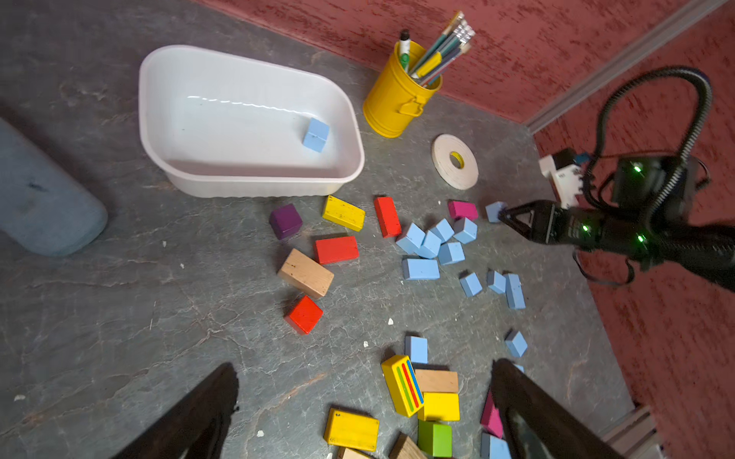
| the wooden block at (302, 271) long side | 6 cm |
